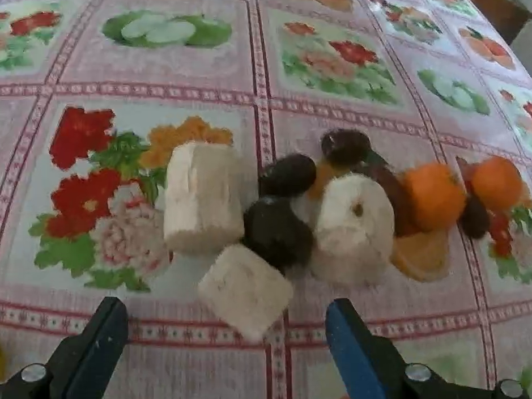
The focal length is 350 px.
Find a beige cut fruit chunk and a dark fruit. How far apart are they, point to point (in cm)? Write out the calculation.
Beige cut fruit chunk: at (242, 289), depth ≈ 10.9 cm
Dark fruit: at (293, 174), depth ≈ 14.7 cm
Offset in the image plane ≈ 4.7 cm
Depth offset = 14.7 - 10.9 = 3.8 cm
Distance = √(offset in the image plane² + depth offset²) = √(4.7² + 3.8²) = 6.0 cm
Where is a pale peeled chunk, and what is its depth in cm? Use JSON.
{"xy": [356, 220], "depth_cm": 11.7}
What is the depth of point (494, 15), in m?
0.933
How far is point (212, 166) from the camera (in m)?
0.127
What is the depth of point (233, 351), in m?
0.120
